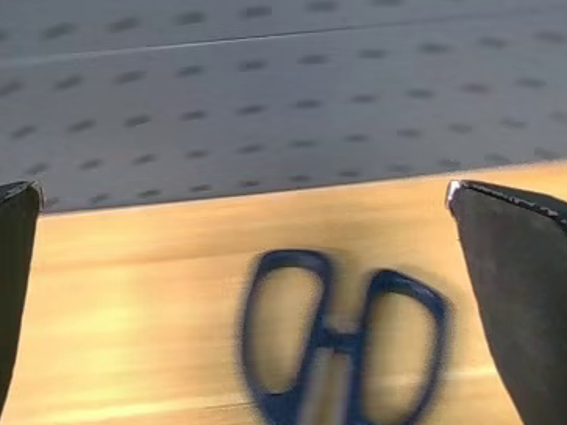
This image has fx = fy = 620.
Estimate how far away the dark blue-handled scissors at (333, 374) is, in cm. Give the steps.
Real size ≈ 7.2 cm
Edge pixels: (241, 352), (430, 398)
Size in pixels = sqrt((430 - 241)^2 + (398 - 352)^2) = 195 px
Depth = focal length * real size / size in pixels = 620 * 7.2 / 195 = 22.9 cm
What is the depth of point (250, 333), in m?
0.250
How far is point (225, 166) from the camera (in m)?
0.287
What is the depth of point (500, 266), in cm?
9.1
